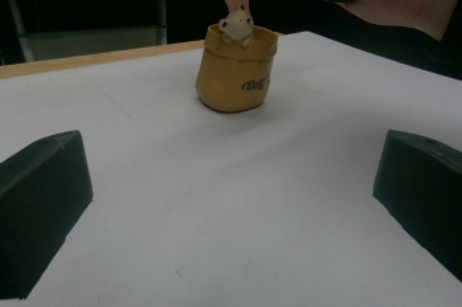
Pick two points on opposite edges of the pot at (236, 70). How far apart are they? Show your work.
True size ≈ 7.3 cm
Edges: (205, 51), (272, 65)
Size in the image = √((272 − 205)² + (65 − 51)²) = 68 px
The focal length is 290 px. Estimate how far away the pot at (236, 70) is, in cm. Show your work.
Depth = focal length × true size ÷ size in the image = 290 × 7.3 ÷ 68 = 31.1 cm
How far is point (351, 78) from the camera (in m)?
0.452
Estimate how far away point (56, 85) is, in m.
0.332
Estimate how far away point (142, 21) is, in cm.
172.5
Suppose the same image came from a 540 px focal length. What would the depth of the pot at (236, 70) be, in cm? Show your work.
Depth = focal length × true size ÷ size in the image = 540 × 7.3 ÷ 68 = 58.0 cm
